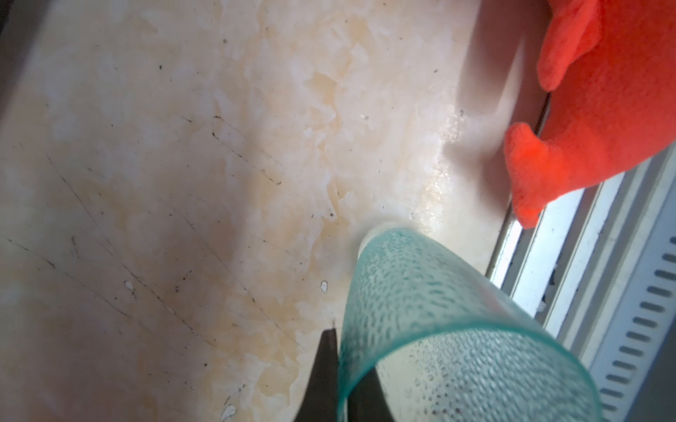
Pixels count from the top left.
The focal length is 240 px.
- What's the distance from my viewpoint to the spot at 520,64, in cm? Reply in plain English.
- Depth: 14.3 cm.
- camera to the spot at 319,282 distance pls
Report lengths in cm. Reply in plain English.
- Estimated at 16.7 cm.
- The spot at 231,396 and the spot at 163,99: which one is nearer to the camera? Reply in plain English.
- It's the spot at 163,99.
- For this image, determine the depth of the spot at 489,132. Report lengths in cm. Reply in plain English.
- 15.0 cm, roughly.
- Can you measure the spot at 163,99 to the spot at 319,282, in cm? Reply in plain English.
- It comes to 15.2 cm.
- 10 cm: is the spot at 290,249 farther than that from the camera? (yes/no)
- yes
- From this vantage point, how far off is the spot at 450,138, in cm? Reply in plain English.
- That's 15.0 cm.
